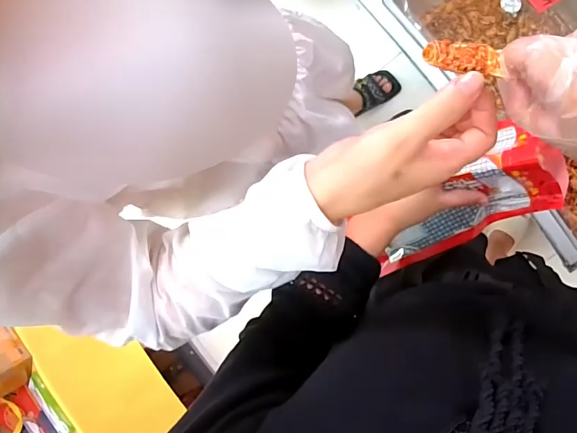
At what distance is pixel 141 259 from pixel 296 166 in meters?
0.136

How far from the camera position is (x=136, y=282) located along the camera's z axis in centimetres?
30.3

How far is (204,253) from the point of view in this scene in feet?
0.994

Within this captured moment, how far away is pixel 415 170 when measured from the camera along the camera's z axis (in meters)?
0.231

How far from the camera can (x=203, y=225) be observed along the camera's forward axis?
314 mm

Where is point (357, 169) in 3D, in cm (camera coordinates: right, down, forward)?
(3.8, -2.6, 23.3)

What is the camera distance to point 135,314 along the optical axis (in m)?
0.309

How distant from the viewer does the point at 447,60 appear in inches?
9.21

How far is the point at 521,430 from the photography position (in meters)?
0.181

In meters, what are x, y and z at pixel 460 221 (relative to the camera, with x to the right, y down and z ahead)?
(0.186, 0.005, 0.438)

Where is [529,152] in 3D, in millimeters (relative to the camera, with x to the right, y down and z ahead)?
(211, -59, 335)

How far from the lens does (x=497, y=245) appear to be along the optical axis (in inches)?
42.61

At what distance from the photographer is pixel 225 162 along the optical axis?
1.391 ft

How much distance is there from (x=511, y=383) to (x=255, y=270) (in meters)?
0.174
